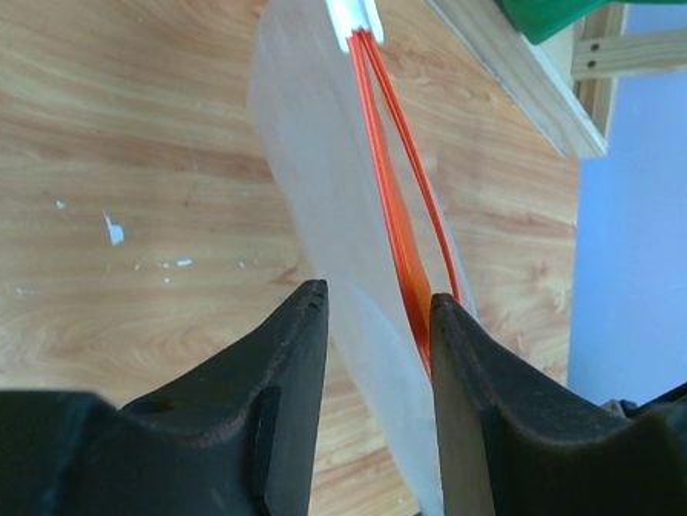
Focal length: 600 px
1. Depth comparison between the spot at (x=348, y=438) and the spot at (x=161, y=123): which is farther?
the spot at (x=348, y=438)
2. Tell me the distance between the camera and the spot at (x=129, y=438). Give it in m.
The depth is 0.043 metres.
3. How far off is the spot at (x=161, y=123) from the spot at (x=129, y=438)? Give it in m.
My estimate is 0.281 metres.
4. How far would I have to move to get from the spot at (x=562, y=100) to the spot at (x=140, y=111) in a straight line? Give it in m.
Around 0.424 metres, point to point.
5. How much deeper does the spot at (x=378, y=486) sit in the image than the spot at (x=140, y=111)? Give it in m.
It's 0.175 metres farther away.
